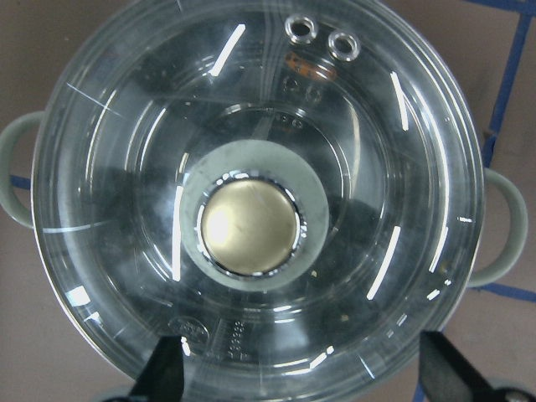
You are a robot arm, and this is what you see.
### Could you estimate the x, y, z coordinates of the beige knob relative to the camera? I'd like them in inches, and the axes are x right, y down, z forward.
(-0.4, 0.3, 5.9)

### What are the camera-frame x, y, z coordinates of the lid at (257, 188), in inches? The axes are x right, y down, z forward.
(-0.2, -0.1, 5.9)

